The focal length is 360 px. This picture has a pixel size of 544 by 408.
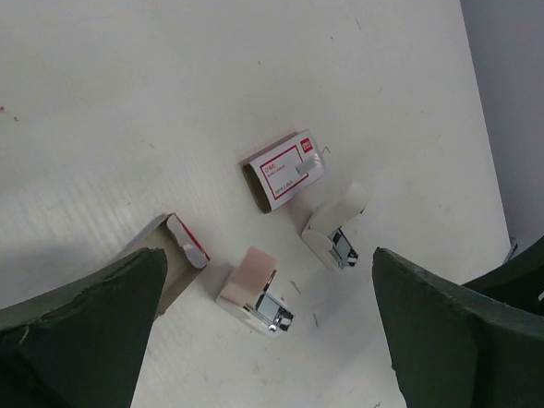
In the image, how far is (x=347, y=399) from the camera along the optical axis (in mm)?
318

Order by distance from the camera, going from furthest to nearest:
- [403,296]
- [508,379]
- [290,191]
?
1. [290,191]
2. [403,296]
3. [508,379]

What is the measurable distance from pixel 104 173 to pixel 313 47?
21.1cm

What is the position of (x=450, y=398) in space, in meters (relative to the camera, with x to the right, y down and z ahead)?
(0.043, 0.046, 0.085)

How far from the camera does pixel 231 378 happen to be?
0.783ft

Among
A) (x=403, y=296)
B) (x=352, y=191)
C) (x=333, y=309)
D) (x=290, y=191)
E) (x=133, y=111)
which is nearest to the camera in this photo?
(x=403, y=296)

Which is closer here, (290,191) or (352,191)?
(352,191)

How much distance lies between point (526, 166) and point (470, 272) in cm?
22.3

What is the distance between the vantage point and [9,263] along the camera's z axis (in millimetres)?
163

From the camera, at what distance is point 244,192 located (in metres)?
0.256

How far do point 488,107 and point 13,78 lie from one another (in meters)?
0.645

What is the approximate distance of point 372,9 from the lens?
382 mm

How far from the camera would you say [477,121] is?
56.0cm

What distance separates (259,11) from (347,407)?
0.339 meters

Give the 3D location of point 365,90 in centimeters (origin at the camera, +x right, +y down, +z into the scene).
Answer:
(9.3, -11.3, 36.4)

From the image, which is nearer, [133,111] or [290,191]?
[133,111]

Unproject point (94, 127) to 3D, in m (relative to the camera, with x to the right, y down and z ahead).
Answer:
(-0.095, -0.041, 0.191)

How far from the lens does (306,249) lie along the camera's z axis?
0.294 m

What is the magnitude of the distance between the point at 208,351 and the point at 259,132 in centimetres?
15.5

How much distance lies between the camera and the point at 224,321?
0.782 feet

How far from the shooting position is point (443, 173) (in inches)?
18.60

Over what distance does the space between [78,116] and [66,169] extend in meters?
0.029

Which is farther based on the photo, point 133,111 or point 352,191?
point 352,191
